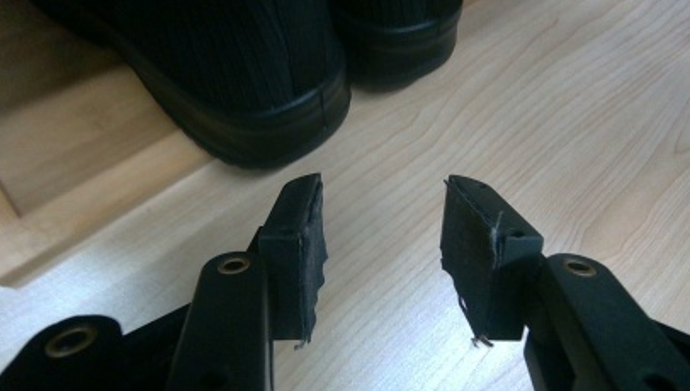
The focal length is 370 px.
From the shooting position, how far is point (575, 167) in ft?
0.773

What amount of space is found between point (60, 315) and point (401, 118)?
201mm

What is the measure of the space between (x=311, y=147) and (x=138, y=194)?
0.088 meters

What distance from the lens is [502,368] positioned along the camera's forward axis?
0.185 metres

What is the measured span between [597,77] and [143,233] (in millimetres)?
317

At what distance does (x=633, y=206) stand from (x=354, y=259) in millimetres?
185

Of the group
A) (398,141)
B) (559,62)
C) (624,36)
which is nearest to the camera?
(398,141)

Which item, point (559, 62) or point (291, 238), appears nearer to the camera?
point (291, 238)

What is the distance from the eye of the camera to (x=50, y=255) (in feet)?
0.556

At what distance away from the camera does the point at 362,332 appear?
181 millimetres

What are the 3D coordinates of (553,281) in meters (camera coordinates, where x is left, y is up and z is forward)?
(-0.037, -0.015, 0.065)

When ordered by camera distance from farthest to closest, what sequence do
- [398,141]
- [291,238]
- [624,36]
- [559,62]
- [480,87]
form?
[624,36], [559,62], [480,87], [398,141], [291,238]

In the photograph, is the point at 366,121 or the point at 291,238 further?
the point at 366,121

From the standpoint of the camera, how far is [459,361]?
183mm

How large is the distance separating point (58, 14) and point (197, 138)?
109 millimetres

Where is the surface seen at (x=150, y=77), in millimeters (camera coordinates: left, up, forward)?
(92, 56, 174)

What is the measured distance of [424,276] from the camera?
0.196m

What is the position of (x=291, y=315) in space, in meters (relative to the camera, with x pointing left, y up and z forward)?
(0.011, -0.024, 0.075)

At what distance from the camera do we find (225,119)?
0.158 m

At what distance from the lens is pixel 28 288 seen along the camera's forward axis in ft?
0.548

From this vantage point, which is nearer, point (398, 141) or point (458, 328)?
point (458, 328)

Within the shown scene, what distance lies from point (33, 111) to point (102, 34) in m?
0.053

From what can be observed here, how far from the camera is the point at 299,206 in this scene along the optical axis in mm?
81
